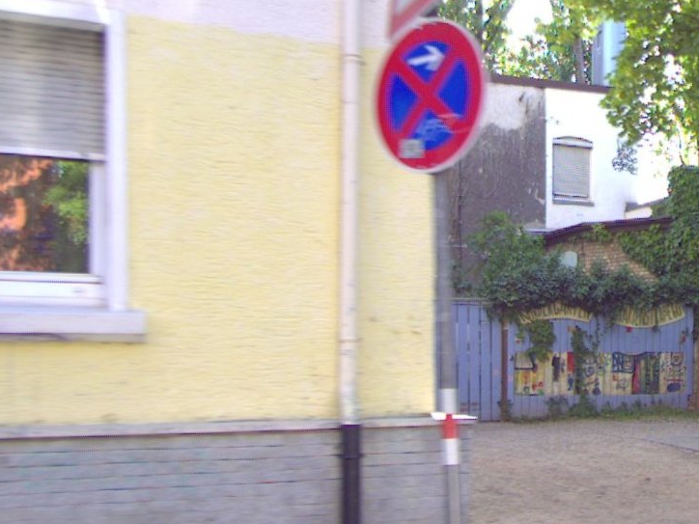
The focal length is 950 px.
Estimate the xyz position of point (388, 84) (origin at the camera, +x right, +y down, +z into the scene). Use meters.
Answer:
(0.18, -0.70, 4.04)

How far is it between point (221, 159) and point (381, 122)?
176cm

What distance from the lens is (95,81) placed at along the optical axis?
18.3 feet

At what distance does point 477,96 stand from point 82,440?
9.04 feet

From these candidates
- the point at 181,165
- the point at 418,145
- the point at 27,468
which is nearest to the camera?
the point at 418,145

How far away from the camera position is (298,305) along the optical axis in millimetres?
5645

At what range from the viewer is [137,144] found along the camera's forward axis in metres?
5.44

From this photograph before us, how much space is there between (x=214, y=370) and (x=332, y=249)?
0.93 metres

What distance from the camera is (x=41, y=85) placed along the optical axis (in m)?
5.55

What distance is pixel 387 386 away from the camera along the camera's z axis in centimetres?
574

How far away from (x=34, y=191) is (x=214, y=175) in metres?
1.19

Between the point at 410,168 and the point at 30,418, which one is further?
the point at 30,418

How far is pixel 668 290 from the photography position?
18005 mm

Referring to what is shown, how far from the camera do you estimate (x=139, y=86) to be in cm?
552

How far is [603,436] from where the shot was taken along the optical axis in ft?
41.2

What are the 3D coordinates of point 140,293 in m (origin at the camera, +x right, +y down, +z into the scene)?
(-1.09, 0.18, 5.44)

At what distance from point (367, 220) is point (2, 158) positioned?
2.04 m

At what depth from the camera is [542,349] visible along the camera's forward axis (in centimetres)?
1762

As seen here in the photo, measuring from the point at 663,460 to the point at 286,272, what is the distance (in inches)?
259

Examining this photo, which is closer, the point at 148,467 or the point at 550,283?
the point at 148,467

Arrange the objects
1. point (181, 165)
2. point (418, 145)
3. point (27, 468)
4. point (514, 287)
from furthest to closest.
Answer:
point (514, 287)
point (181, 165)
point (27, 468)
point (418, 145)

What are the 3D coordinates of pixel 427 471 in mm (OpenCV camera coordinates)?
(457, 1189, 5574)
